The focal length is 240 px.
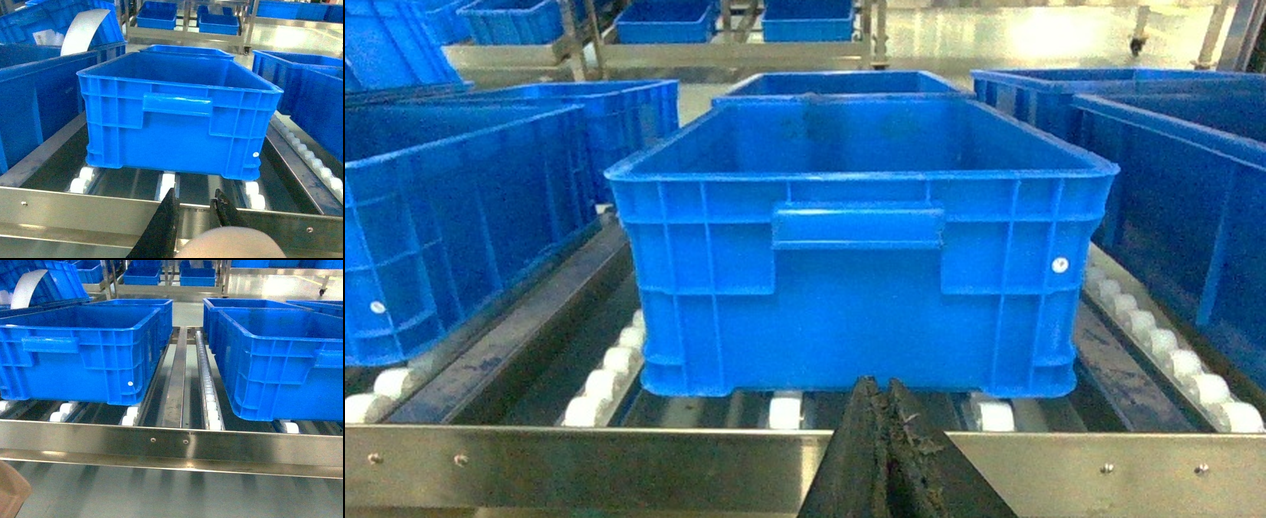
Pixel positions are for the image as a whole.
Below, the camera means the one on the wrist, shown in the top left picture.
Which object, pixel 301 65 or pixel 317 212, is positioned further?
pixel 301 65

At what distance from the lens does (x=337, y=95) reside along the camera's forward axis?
0.535 meters

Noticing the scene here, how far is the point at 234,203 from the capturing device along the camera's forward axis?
0.404 meters

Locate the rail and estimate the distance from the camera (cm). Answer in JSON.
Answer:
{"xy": [70, 204], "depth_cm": 32.5}

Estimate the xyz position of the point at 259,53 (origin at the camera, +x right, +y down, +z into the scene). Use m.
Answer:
(0.384, -0.331, 1.038)

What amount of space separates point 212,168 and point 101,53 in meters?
0.518

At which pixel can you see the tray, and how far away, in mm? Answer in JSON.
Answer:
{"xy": [176, 139], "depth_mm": 380}

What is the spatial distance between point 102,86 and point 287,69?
2.085ft

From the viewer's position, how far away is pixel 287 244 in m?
0.331

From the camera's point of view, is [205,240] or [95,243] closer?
[205,240]

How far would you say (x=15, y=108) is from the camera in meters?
0.375

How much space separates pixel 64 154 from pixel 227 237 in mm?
423

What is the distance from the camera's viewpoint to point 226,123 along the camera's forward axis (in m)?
0.362

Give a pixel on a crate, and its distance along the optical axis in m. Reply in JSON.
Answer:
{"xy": [176, 113], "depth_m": 0.338}

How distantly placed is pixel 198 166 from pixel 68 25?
611 millimetres

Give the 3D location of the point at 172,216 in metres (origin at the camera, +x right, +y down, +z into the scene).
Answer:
(0.000, 0.030, 0.081)

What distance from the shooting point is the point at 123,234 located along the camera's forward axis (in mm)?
341

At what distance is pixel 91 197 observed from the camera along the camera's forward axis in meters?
0.317

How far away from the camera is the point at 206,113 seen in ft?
1.103

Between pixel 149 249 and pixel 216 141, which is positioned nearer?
pixel 149 249
